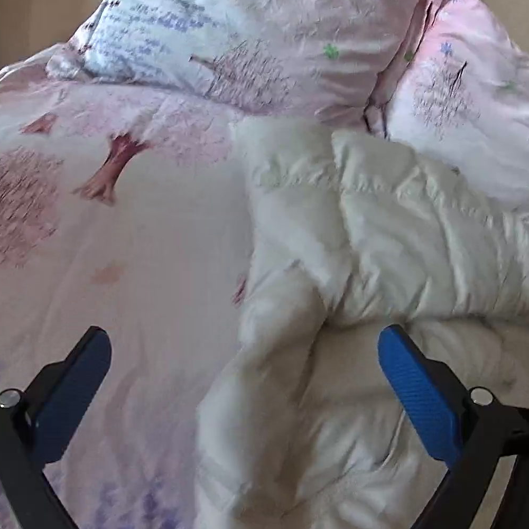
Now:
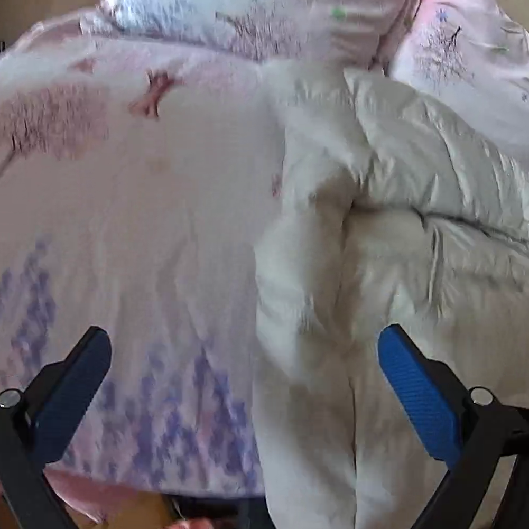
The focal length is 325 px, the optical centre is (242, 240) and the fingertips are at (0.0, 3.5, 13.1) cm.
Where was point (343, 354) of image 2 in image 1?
[284, 515]
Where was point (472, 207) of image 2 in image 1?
[466, 305]
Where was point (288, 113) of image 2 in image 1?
[260, 203]
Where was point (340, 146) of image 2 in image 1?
[315, 257]
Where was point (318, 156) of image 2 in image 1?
[287, 271]
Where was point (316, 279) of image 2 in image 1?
[257, 462]
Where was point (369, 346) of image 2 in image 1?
[315, 503]
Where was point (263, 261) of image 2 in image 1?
[206, 430]
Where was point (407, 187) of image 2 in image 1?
[392, 301]
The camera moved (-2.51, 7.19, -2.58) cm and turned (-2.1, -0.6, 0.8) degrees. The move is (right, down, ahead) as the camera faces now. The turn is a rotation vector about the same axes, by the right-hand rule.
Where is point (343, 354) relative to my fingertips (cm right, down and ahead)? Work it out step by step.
Same point in image 1: (284, 515)
Lens distortion: too large to triangulate
Depth by eye: about 14.0 cm
Right of the camera: about 4.7 cm
Down from the camera: about 5.3 cm
From the fingertips = (right, down, depth) - fingertips = (4.7, 5.3, 14.0) - (0.0, 3.5, 13.1) = (4.7, 1.8, 0.9) cm
Would the fingertips close on that exact spot? no
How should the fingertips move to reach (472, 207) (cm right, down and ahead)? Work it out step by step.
Same point in image 1: (466, 305)
Lens distortion: too large to triangulate
Depth by eye: about 23.4 cm
Right of the camera: about 20.4 cm
Down from the camera: about -2.9 cm
From the fingertips = (right, down, depth) - fingertips = (20.4, -2.9, 23.4) - (0.0, 3.5, 13.1) = (20.4, -6.4, 10.3) cm
Would the fingertips close on that exact spot? no
